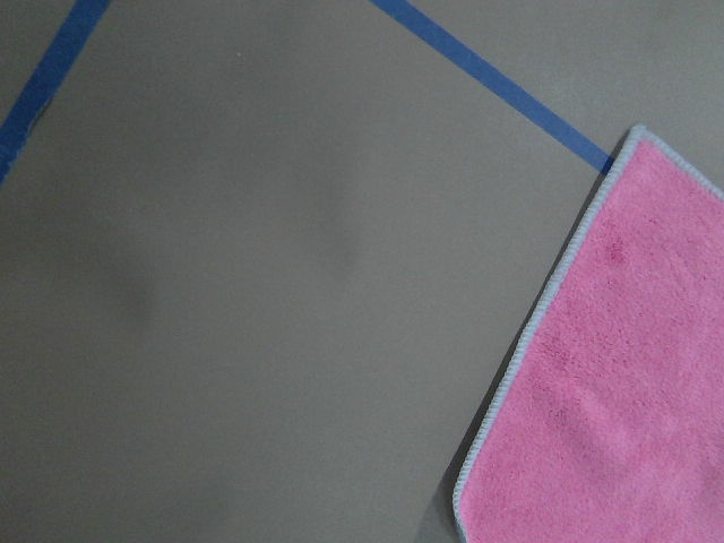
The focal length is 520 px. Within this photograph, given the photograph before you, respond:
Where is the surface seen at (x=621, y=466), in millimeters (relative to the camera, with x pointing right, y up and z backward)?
(146, -108, -294)

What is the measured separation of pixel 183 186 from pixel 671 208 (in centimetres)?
25.3

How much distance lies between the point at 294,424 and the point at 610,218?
7.59 inches

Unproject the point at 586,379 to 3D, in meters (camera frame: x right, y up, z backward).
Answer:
(0.121, -0.057, -0.284)

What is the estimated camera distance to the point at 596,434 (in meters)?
0.289

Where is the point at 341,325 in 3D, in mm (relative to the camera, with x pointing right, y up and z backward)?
(-10, -24, -245)

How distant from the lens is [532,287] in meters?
0.269

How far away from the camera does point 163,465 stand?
0.756 feet

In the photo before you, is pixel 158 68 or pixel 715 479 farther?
pixel 715 479

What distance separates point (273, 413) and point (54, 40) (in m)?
0.178

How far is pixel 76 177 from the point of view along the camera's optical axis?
211 millimetres

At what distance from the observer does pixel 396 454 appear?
260mm

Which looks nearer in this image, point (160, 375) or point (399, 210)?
point (160, 375)

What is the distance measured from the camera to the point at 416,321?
25.5 cm

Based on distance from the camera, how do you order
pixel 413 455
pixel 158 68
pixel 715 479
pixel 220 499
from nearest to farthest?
pixel 158 68 < pixel 220 499 < pixel 413 455 < pixel 715 479

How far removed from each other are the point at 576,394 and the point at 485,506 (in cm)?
7.7

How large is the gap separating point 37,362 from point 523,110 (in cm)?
24.6

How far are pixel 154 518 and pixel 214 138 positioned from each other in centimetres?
16.8

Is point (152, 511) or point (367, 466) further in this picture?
point (367, 466)

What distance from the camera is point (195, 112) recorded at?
219mm

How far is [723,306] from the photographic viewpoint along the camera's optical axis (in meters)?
0.304

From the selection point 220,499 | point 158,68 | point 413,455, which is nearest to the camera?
point 158,68

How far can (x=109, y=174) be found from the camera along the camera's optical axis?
0.700 feet
